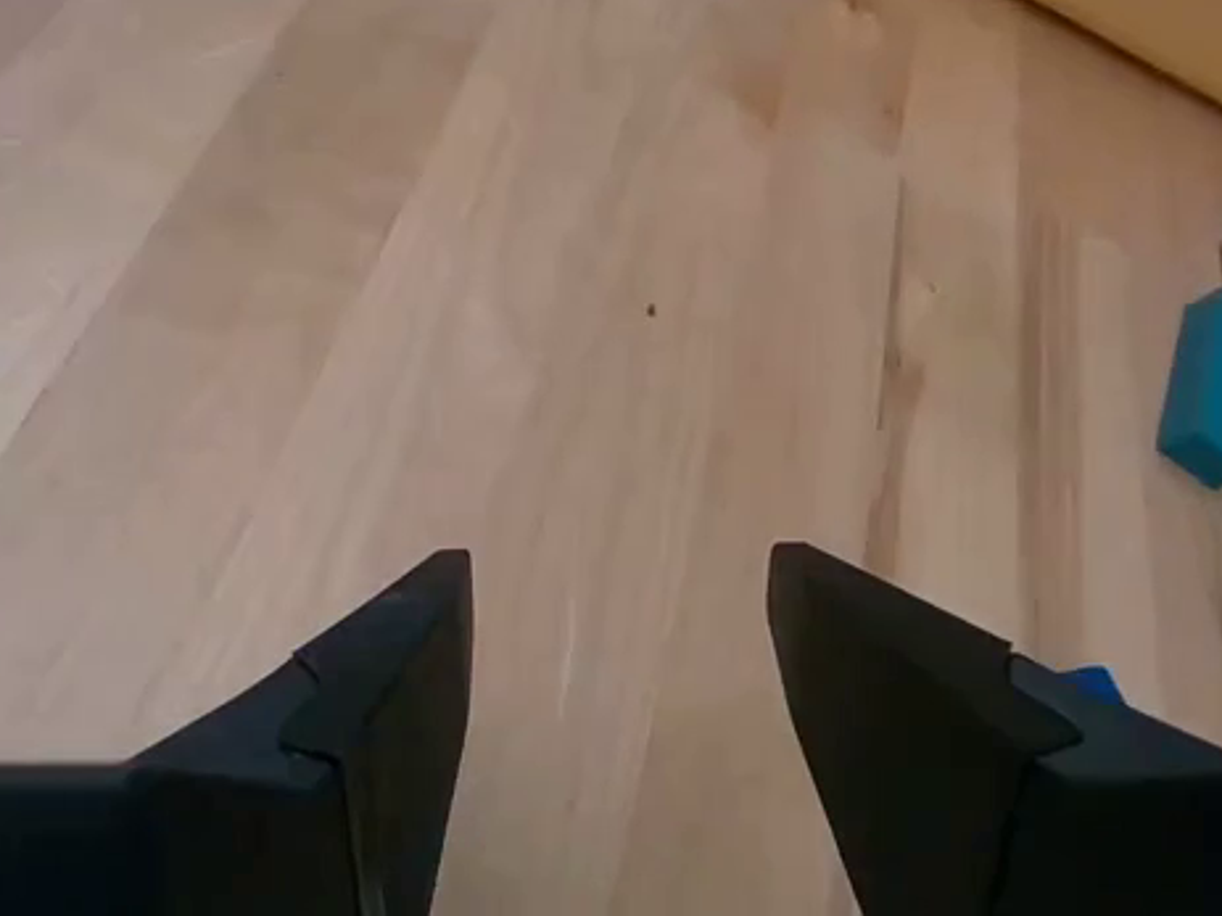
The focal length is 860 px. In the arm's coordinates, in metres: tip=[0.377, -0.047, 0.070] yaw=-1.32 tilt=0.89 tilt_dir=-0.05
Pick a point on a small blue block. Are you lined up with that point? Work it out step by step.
Small blue block: at (1210, 439)
Spot straight below the gripper: (462, 705)
Error right in the picture ≈ 0.222 m
Error up in the picture ≈ 0.088 m
Picture right, in the arm's axes = (cos(yaw), sin(yaw)) = (cos(-1.32), sin(-1.32)) = (0.248, -0.969)
Picture up, in the arm's axes = (-sin(yaw), cos(yaw)) = (0.969, 0.248)
Move = error right × picture right + error up × picture up = 0.222 × (0.248, -0.969) + 0.088 × (0.969, 0.248) = (0.140, -0.193) m
Target = tip + move = (0.377, -0.047) + (0.140, -0.193) = (0.517, -0.240) m
Length of the move = √(0.140² + (-0.193)²) = 0.238 m
Lined up (within 0.02 m)? 0.238 ≥ 0.02, so no
